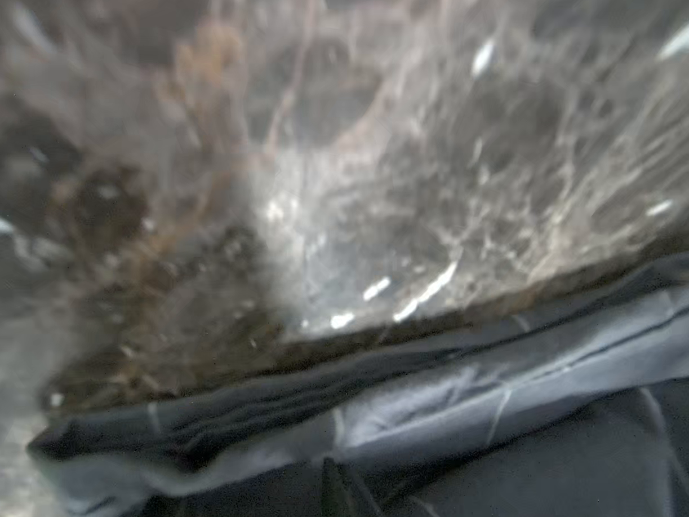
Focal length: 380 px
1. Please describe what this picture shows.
The picture is a blurry close-up of folded dark fabric with thin pale lines, lying on a glossy, brown and grey marble-like surface that reflects some light.
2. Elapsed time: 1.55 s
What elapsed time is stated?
The stated elapsed time is 1.55 s.
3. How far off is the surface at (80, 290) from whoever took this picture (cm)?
About 5.2 cm from the camera.
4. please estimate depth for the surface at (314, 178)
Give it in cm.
It's about 6.2 cm away.
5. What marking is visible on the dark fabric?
The fabric is marked with thin, pale lines.
